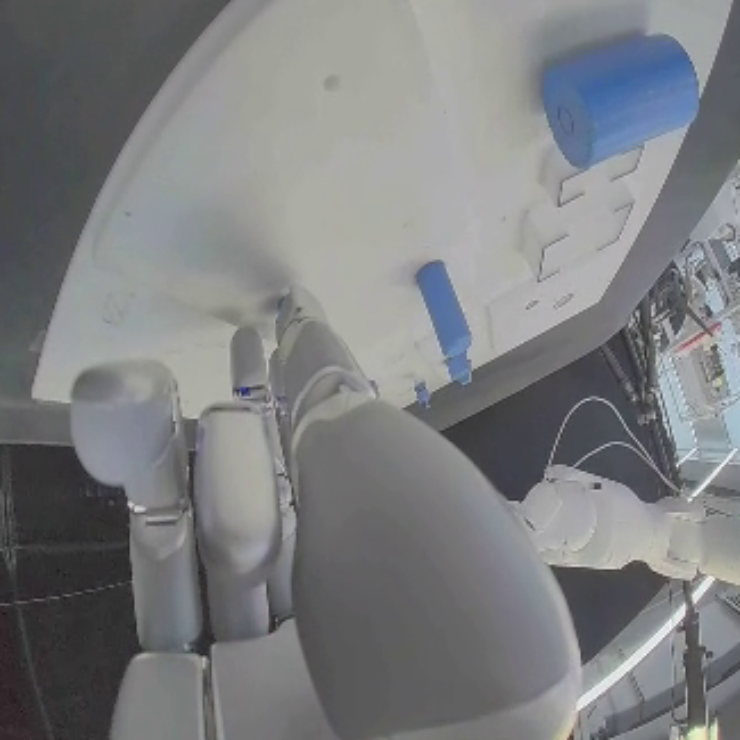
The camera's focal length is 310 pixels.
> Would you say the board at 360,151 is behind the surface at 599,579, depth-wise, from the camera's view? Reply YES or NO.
NO
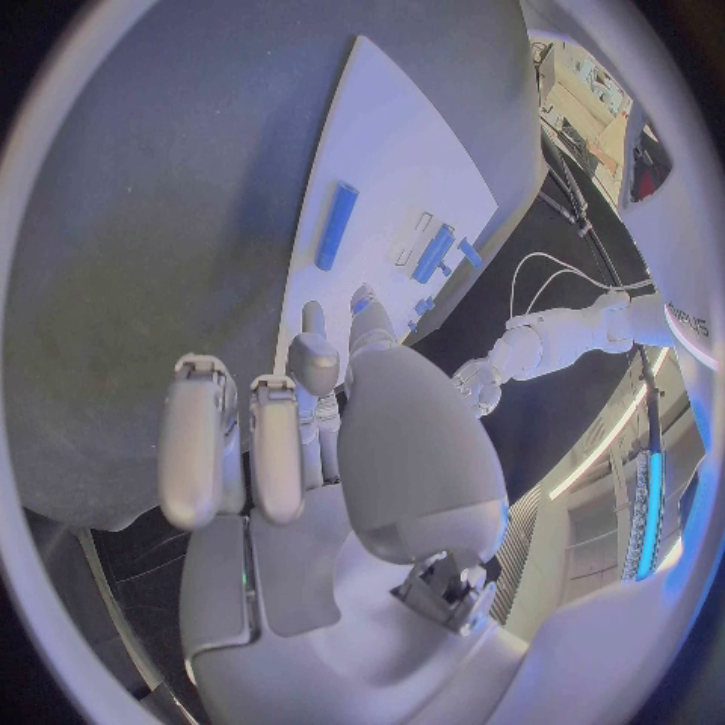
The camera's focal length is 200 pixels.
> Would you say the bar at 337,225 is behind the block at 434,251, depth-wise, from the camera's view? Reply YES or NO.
NO
